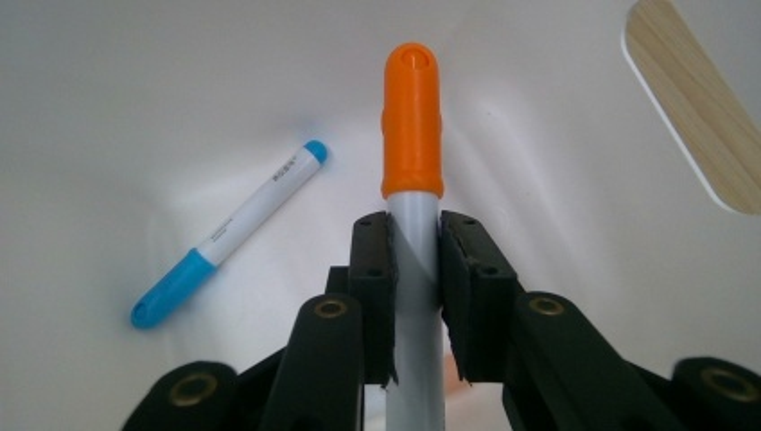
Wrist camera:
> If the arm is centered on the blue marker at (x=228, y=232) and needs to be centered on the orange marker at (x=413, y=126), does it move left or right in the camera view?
Right
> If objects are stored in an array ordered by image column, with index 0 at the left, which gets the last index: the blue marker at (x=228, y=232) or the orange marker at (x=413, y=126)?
The orange marker
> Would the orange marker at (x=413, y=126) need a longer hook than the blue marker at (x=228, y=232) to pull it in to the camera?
No
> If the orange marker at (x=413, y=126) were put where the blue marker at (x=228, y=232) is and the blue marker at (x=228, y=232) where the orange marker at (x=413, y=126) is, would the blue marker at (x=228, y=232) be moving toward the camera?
Yes
